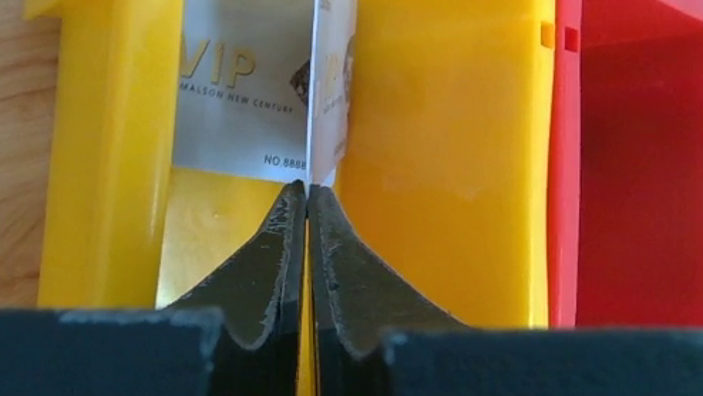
Which half, top or bottom, does the red bin near [639, 59] occupy after the frame is given a three-quarter turn clockwise? Format: JSON
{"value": "top"}

If the camera rolled a full turn around its lens axis, which side of the image would the red bin near [639, 59] be on, left or right? Format: JSON
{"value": "right"}

